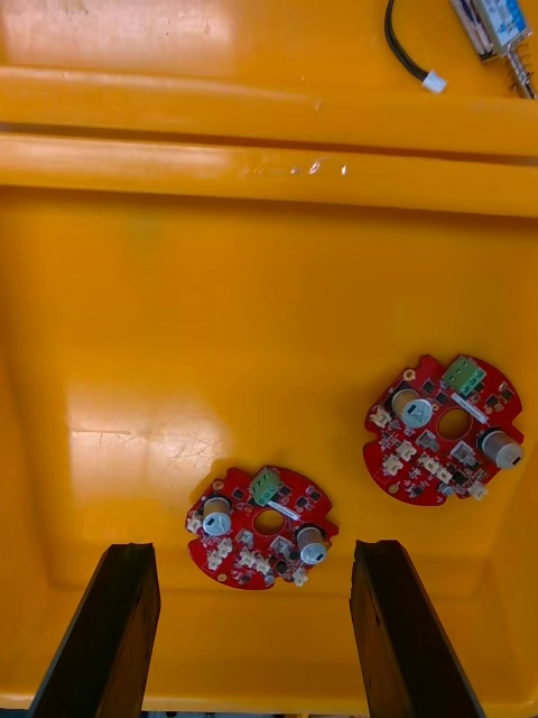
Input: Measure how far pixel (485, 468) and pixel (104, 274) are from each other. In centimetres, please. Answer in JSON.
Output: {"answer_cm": 23.4}
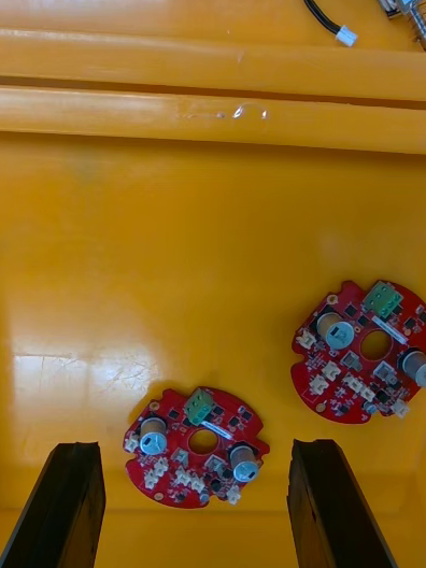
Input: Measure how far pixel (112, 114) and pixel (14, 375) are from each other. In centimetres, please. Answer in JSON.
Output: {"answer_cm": 18.9}
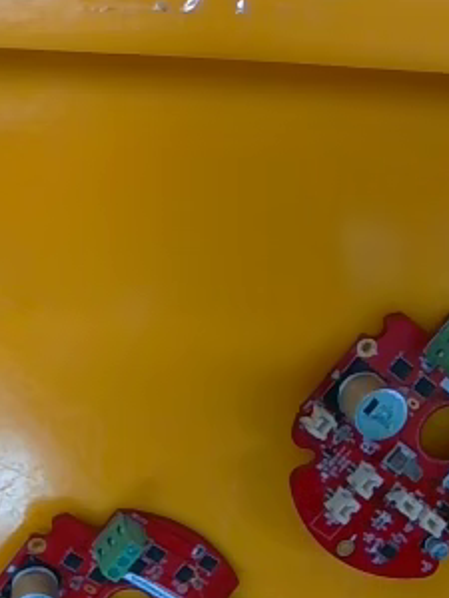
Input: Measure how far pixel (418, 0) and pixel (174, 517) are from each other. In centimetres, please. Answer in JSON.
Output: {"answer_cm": 18.5}
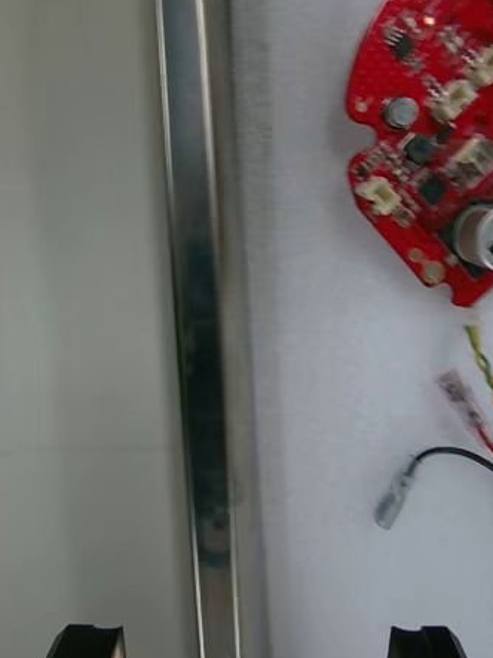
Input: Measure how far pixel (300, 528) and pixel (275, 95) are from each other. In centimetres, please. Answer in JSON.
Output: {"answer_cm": 12.2}
